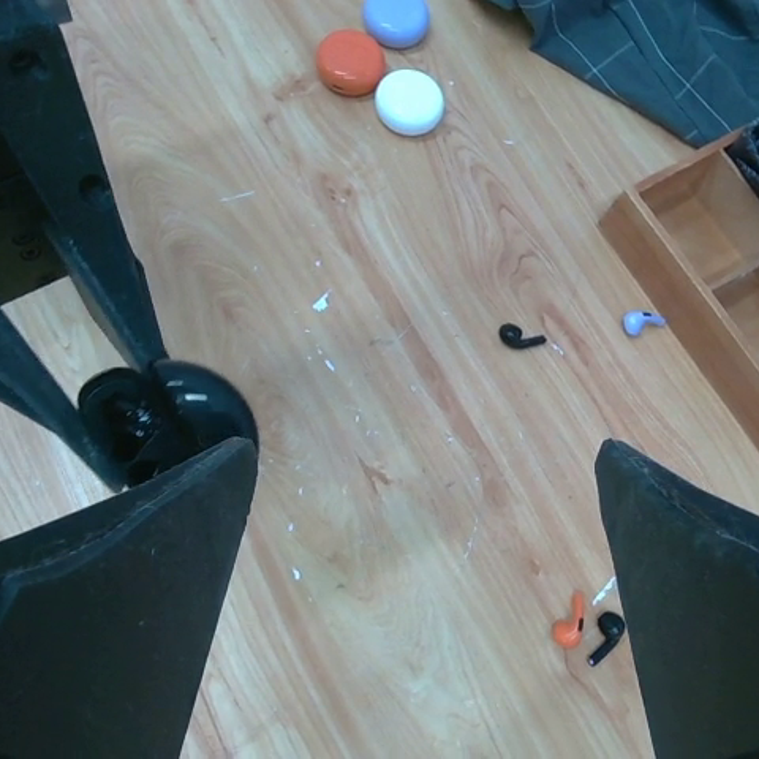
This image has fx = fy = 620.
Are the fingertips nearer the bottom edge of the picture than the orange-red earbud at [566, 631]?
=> No.
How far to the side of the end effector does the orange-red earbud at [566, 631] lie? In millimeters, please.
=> Right 74 mm.
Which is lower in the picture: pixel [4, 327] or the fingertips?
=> The fingertips.
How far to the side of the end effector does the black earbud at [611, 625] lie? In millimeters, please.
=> Right 102 mm.
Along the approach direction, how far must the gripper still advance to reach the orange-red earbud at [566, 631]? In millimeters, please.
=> 36 mm.
